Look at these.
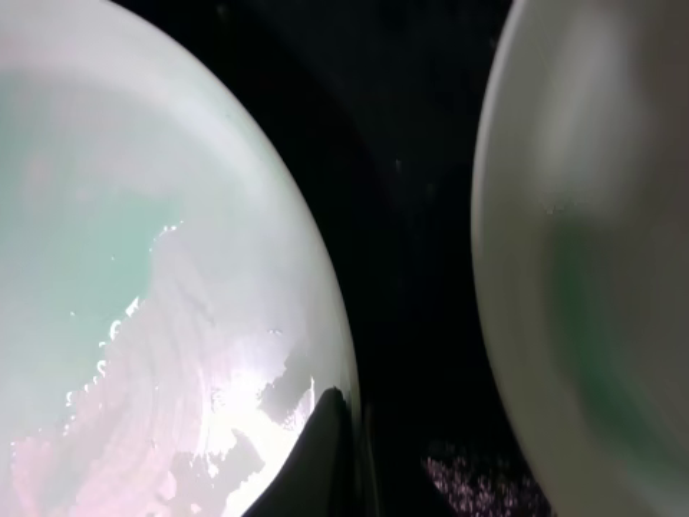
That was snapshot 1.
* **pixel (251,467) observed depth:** 11.1 cm.
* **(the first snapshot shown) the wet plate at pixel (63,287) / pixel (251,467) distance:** 6.7 cm.
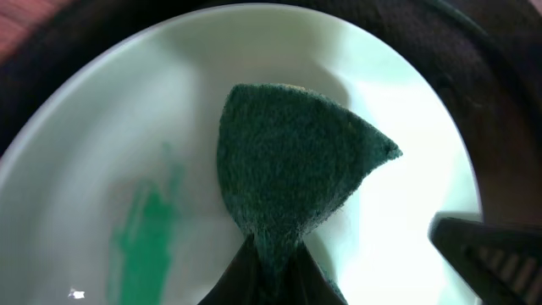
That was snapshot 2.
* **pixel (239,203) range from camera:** 8.9 cm.
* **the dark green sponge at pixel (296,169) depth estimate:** 8.5 cm.
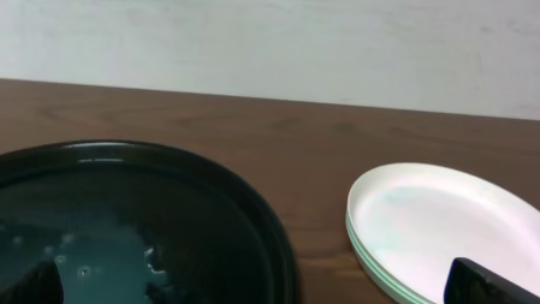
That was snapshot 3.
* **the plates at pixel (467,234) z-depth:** 36.9 cm.
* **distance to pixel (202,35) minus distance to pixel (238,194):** 19.2 cm.
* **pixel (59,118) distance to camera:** 51.4 cm.
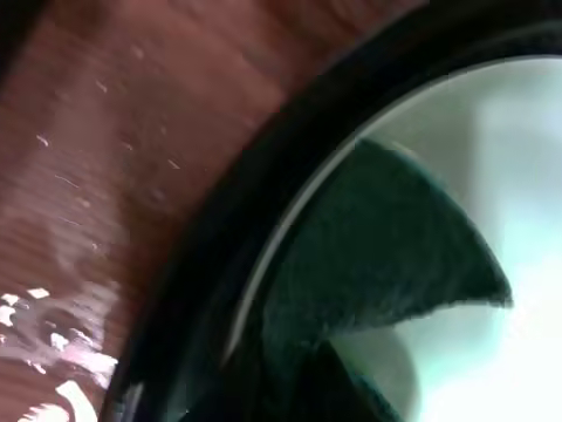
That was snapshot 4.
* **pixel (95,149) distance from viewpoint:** 10.0 cm.
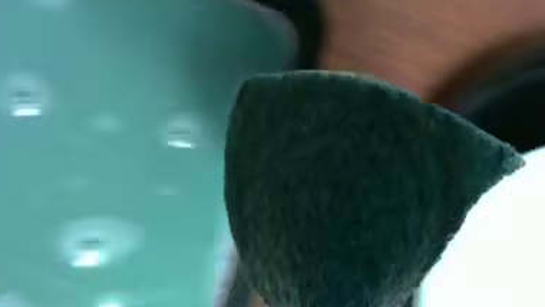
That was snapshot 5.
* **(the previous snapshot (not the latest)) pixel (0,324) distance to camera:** 9.8 cm.
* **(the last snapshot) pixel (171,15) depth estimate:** 24.5 cm.
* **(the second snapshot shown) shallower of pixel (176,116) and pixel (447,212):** Pixel (176,116).
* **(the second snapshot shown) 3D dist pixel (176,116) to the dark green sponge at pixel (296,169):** 5.2 cm.
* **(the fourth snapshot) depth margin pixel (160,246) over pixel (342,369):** 3.6 cm.
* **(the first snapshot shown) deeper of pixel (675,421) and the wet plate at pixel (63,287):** The wet plate at pixel (63,287).
